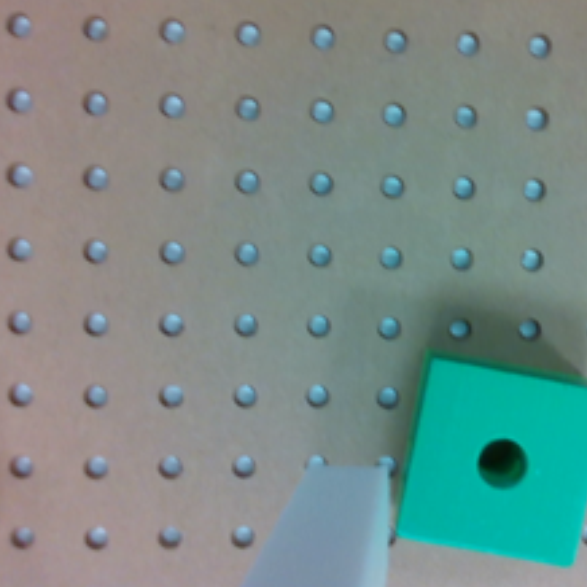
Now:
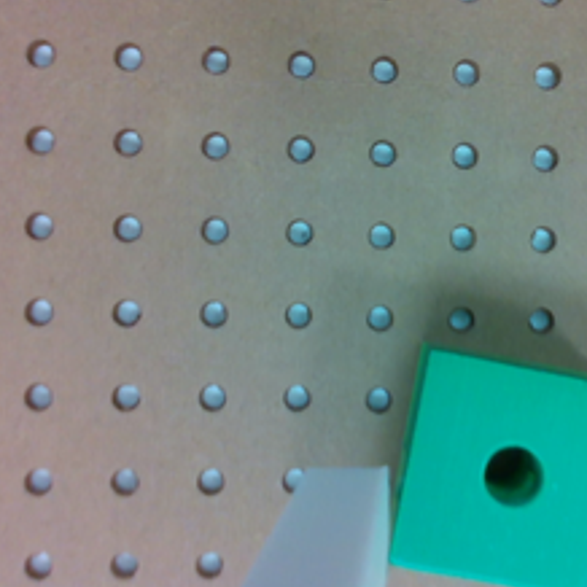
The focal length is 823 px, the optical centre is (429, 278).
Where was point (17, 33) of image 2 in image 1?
[75, 86]
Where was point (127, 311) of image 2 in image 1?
[172, 322]
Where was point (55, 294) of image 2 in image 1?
[109, 309]
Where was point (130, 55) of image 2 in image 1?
[173, 104]
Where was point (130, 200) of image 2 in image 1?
[174, 228]
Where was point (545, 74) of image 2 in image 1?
[535, 116]
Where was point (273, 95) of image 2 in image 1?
[296, 136]
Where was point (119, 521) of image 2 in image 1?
[168, 501]
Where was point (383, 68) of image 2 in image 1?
[393, 113]
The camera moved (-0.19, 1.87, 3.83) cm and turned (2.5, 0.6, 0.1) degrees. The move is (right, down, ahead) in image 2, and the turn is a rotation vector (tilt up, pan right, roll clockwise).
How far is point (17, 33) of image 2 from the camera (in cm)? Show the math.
In image 1: (75, 86)
Lens distortion: small
Without the rotation = (75, 86) rotated by (-2.5, -0.6, -0.1) degrees = (68, 123)
Disparity in y = 123 - 33 = 90 px
Pixels from centre = 123 - 278 = -155 px
Depth = (focal length × move down - pixels from centre × move ahead) / disparity = (823 × 1.87 - (-155) × 3.83) / 90 = (1539.01 - (-593.65)) / 90 = 2132.66 / 90 = 23.7 cm
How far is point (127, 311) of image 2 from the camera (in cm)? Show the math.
In image 1: (172, 322)
Lens distortion: small
Without the rotation = (172, 322) rotated by (-2.5, -0.6, -0.1) degrees = (162, 359)
Disparity in y = 359 - 311 = 48 px
Pixels from centre = 359 - 278 = 81 px
Depth = (focal length × move down - pixels from centre × move ahead) / disparity = (823 × 1.87 - 81 × 3.83) / 48 = (1539.01 - 310.23) / 48 = 1228.78 / 48 = 25.6 cm
